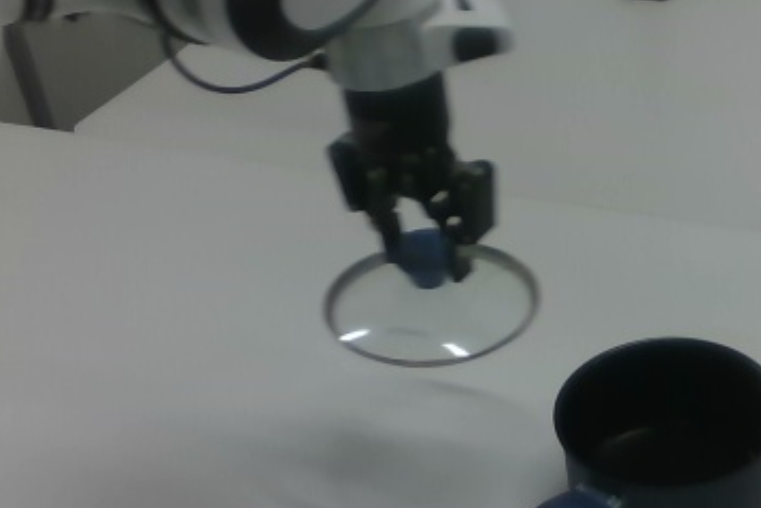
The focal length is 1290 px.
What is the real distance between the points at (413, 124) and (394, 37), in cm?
7.0
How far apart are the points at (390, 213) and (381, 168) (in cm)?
6.5
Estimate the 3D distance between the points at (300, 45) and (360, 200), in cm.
22.9
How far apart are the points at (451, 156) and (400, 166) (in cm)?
4.0
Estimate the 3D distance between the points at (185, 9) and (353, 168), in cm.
23.5
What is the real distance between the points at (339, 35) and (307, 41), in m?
0.07
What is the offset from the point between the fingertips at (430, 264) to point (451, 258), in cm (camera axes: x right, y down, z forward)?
1.7, -0.5, -3.9
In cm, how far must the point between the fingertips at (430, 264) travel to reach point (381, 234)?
4.4
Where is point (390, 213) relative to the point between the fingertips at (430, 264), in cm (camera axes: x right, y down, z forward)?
-3.1, -4.0, -0.5
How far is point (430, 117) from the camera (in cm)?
90.0
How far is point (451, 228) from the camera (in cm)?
94.6
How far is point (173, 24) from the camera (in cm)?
81.3
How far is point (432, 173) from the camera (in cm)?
92.5
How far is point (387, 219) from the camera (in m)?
1.00
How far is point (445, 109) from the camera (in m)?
0.91
